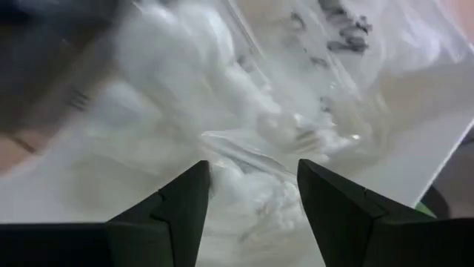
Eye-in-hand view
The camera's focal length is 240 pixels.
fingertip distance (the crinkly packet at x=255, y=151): 2 centimeters.
